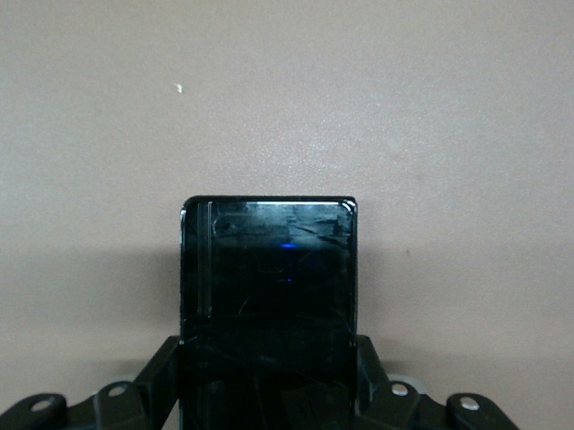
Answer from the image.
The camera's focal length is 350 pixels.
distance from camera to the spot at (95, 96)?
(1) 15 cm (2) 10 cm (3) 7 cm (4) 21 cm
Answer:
1
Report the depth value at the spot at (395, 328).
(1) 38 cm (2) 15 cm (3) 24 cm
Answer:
2
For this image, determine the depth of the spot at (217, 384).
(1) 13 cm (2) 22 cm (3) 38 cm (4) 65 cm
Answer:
1
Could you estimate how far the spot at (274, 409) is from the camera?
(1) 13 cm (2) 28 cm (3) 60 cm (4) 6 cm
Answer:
1
